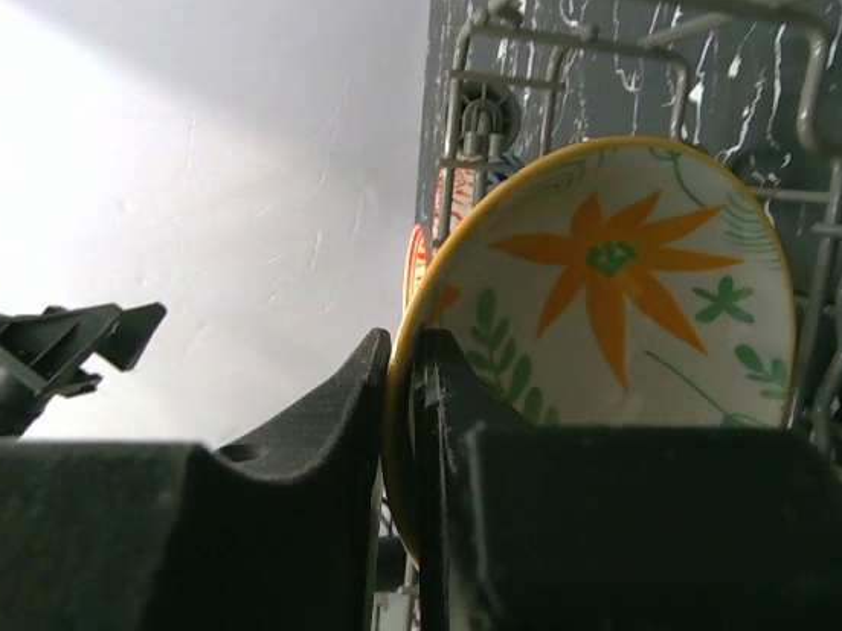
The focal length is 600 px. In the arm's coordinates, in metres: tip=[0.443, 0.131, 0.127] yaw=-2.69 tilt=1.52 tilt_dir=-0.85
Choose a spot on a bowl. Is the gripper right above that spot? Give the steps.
Bowl: at (613, 288)
Where the gripper would land: (704, 354)
Gap right in the picture ≈ 0.002 m
Gap up in the picture ≈ 0.017 m
Picture right, in the arm's axes = (cos(yaw), sin(yaw)) = (cos(-2.69), sin(-2.69)) = (-0.900, -0.436)
Picture up, in the arm's axes = (-sin(yaw), cos(yaw)) = (0.436, -0.900)
Move = gap right × picture right + gap up × picture up = 0.002 × (-0.900, -0.436) + 0.017 × (0.436, -0.900) = (0.006, -0.016) m
Target = tip + move = (0.443, 0.131) + (0.006, -0.016) = (0.449, 0.115) m
Length of the move = √(0.006² + (-0.016)²) = 0.017 m
Lined up (within 0.02 m)? 0.017 < 0.02, so yes
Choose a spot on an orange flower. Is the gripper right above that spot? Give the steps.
Orange flower: at (610, 258)
Where the gripper would land: (704, 354)
Gap right in the picture ≈ 0.009 m (measured parallel to the ground, though from here the point appears left of the landing spot)
Gap up in the picture ≈ 0.022 m
Picture right, in the arm's axes = (cos(yaw), sin(yaw)) = (cos(-2.69), sin(-2.69)) = (-0.900, -0.436)
Picture up, in the arm's axes = (-sin(yaw), cos(yaw)) = (0.436, -0.900)
Move = gap right × picture right + gap up × picture up = 0.009 × (-0.900, -0.436) + 0.022 × (0.436, -0.900) = (0.001, -0.024) m
Target = tip + move = (0.443, 0.131) + (0.001, -0.024) = (0.444, 0.107) m
Length of the move = √(0.001² + (-0.024)²) = 0.024 m
Lined up (within 0.02 m)? 0.024 ≥ 0.02, so no
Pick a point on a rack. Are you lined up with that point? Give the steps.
Rack: at (833, 307)
Where the gripper would land: (704, 354)
Gap right in the picture ≈ 0.017 m
Gap up in the picture ≈ 0.010 m
Picture right, in the arm's axes = (cos(yaw), sin(yaw)) = (cos(-2.69), sin(-2.69)) = (-0.900, -0.436)
Picture up, in the arm's axes = (-sin(yaw), cos(yaw)) = (0.436, -0.900)
Move = gap right × picture right + gap up × picture up = 0.017 × (-0.900, -0.436) + 0.010 × (0.436, -0.900) = (-0.011, -0.016) m
Target = tip + move = (0.443, 0.131) + (-0.011, -0.016) = (0.432, 0.115) m
Length of the move = √((-0.011)² + (-0.016)²) = 0.019 m
Lined up (within 0.02 m)? 0.019 < 0.02, so yes
